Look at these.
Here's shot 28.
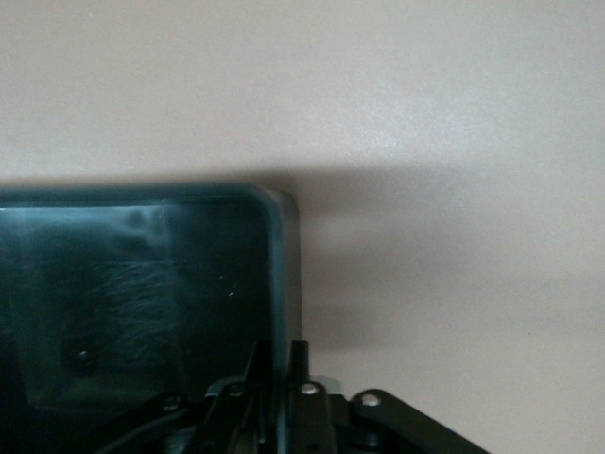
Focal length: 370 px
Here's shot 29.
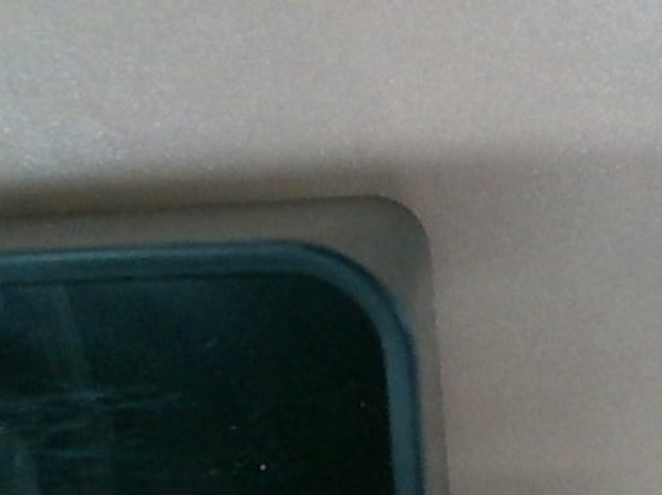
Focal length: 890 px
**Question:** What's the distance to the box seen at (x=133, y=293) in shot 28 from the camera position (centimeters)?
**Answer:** It's roughly 20.7 centimetres from the lens.

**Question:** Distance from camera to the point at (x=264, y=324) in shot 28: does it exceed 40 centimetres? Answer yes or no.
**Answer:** No

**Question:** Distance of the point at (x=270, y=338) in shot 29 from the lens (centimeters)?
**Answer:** Estimated at 20.0 centimetres.

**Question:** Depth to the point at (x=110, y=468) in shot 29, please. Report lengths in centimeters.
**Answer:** That's 21.4 centimetres.

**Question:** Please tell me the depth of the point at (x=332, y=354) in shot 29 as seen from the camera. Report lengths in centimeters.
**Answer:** Estimated at 19.7 centimetres.

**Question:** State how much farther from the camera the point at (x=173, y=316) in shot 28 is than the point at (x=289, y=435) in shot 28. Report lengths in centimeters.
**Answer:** Estimated 11.8 centimetres.

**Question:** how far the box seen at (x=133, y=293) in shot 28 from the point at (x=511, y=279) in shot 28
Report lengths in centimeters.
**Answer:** Around 21.1 centimetres.

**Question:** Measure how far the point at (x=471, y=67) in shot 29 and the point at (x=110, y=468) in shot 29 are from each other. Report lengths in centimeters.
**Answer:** Best guess: 12.3 centimetres.

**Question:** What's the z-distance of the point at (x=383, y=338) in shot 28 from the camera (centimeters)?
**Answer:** The camera is 21.5 centimetres from the point at (x=383, y=338) in shot 28.

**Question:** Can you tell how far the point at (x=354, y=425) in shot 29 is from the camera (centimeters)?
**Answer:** I'd say 20.0 centimetres.

